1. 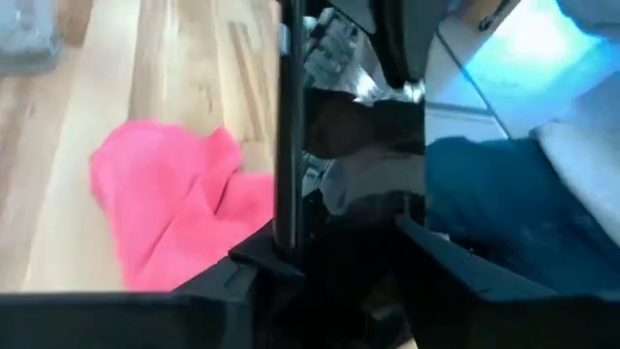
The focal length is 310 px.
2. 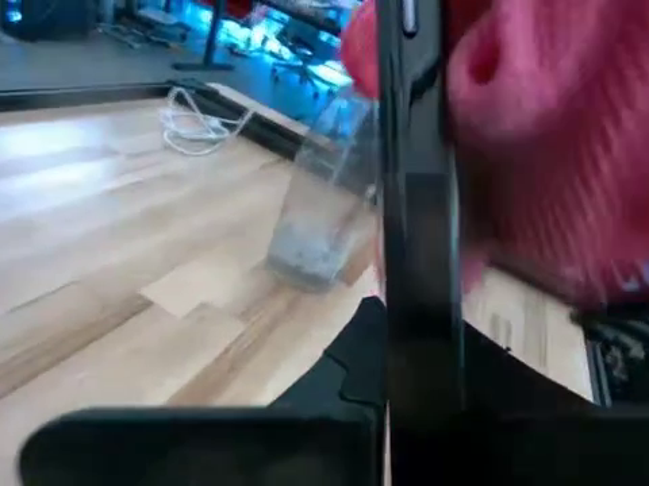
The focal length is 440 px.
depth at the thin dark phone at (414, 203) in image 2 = 6.9 centimeters
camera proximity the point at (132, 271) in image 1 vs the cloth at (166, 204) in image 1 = the point at (132, 271) in image 1
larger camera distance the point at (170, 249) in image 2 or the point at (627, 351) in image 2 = the point at (627, 351) in image 2
